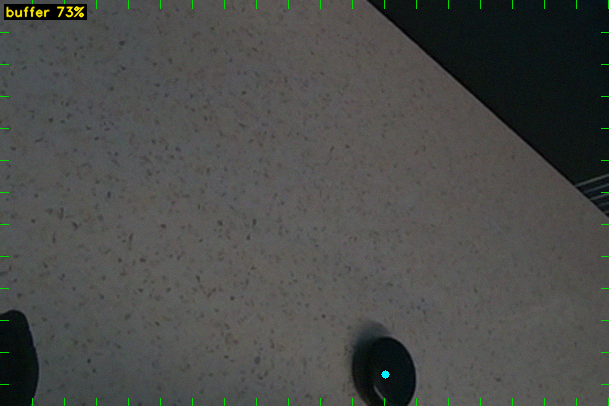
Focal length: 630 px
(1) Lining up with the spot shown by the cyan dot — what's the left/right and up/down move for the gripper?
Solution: 32 mm to the right and 265 mm down.
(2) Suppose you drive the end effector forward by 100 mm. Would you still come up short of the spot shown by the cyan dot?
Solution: Yes.
